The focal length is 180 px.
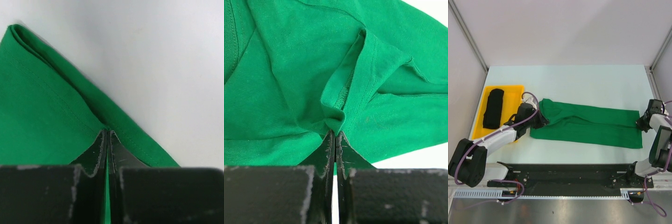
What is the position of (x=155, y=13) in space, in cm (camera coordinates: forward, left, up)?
(12.0, -2.8, 6.5)

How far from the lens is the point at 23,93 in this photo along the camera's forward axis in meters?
0.163

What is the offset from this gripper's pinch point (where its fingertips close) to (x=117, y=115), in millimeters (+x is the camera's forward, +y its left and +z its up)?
(5, -9, 15)

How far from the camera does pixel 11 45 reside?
0.145m

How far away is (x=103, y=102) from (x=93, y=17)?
0.063 m

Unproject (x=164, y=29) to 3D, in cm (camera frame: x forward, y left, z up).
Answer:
(12.3, -3.6, 5.5)

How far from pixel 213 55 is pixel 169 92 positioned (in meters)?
0.037

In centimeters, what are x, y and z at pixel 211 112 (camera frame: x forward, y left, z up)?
(13.9, -7.5, 0.0)

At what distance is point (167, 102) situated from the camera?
0.142 meters

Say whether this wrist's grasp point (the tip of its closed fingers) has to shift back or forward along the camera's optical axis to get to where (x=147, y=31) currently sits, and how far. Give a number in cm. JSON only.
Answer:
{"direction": "back", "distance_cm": 2.4}

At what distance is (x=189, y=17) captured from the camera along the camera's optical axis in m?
0.117

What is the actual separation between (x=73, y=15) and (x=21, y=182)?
12.9 centimetres

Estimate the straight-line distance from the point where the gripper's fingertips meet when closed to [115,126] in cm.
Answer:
1.3

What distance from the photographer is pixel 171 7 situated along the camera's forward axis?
11.7cm

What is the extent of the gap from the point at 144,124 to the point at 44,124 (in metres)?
0.092

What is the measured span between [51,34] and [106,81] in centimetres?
5.6

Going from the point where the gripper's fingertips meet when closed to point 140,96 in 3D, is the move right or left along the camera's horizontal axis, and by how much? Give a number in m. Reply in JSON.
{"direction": "right", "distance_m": 0.026}

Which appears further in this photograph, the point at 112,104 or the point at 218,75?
the point at 112,104

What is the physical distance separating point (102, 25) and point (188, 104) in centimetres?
8.7

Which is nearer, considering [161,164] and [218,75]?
[218,75]

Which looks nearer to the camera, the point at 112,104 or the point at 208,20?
the point at 208,20

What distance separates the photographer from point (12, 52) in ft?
0.486

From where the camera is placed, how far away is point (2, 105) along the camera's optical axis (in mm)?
173

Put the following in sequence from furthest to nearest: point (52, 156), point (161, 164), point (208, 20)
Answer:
1. point (52, 156)
2. point (161, 164)
3. point (208, 20)

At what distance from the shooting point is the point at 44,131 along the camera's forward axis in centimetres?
17.6

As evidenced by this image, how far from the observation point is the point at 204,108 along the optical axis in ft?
0.455

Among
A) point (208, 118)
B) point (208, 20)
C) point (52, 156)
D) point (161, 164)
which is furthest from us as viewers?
point (52, 156)
